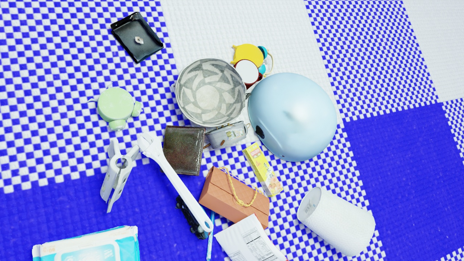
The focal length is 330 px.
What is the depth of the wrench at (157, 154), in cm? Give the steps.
Edges: (139, 134), (213, 228)
Real span across the line of sight ~ 27.1 cm
Span in the image = sqrt((213 - 139)**2 + (228 - 134)**2) = 120 px
Distance from the camera = focal length * real span / span in the image = 330 * 27.1 / 120 = 74.5 cm
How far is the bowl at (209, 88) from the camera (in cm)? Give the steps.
Edges: (174, 92), (246, 92)
Real span across the line of sight ~ 18.3 cm
Span in the image = 246 - 174 = 72 px
Distance from the camera = focal length * real span / span in the image = 330 * 18.3 / 72 = 83.9 cm
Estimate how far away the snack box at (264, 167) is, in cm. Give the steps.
Edges: (249, 146), (277, 194)
Real span across the line of sight ~ 15.1 cm
Span in the image = sqrt((277 - 249)**2 + (194 - 146)**2) = 56 px
Distance from the camera = focal length * real span / span in the image = 330 * 15.1 / 56 = 89.0 cm
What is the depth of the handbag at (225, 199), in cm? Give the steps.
Edges: (204, 182), (268, 219)
Real span across the line of sight ~ 18.2 cm
Span in the image = sqrt((268 - 204)**2 + (219 - 182)**2) = 74 px
Distance from the camera = focal length * real span / span in the image = 330 * 18.2 / 74 = 81.2 cm
